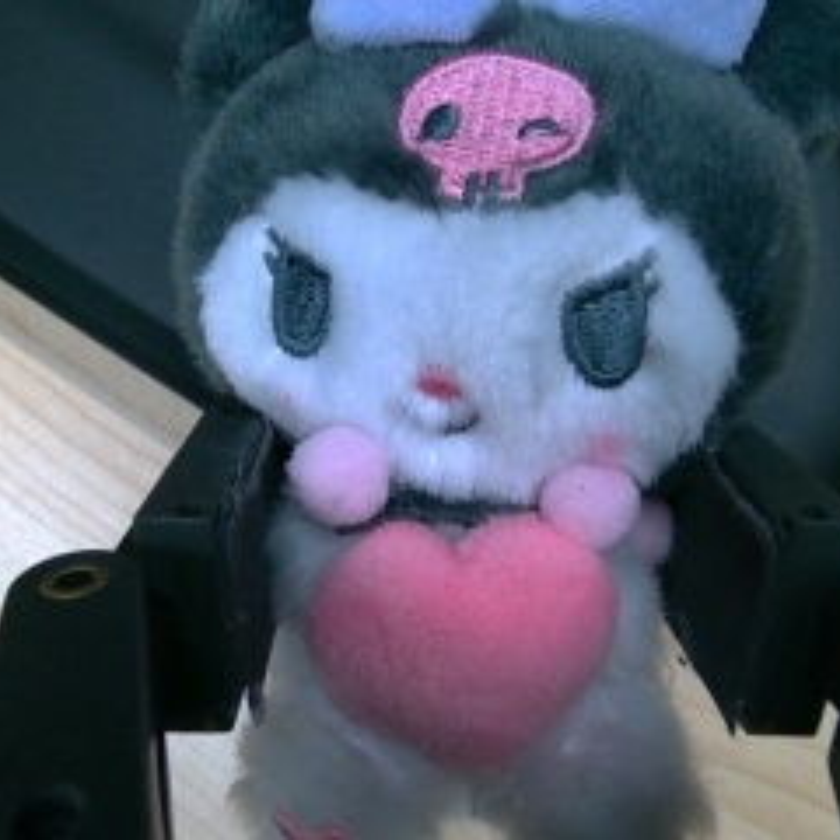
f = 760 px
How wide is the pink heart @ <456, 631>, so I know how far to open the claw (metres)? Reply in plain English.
The width across the pink heart @ <456, 631> works out to 0.027 m.
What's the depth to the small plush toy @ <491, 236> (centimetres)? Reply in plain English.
The z-distance from the camera to the small plush toy @ <491, 236> is 6.9 cm.
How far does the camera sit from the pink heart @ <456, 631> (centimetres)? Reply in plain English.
The depth of the pink heart @ <456, 631> is 7.2 cm.
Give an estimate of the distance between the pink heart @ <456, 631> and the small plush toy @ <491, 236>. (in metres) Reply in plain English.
The vector from the pink heart @ <456, 631> to the small plush toy @ <491, 236> has a length of 0.037 m.
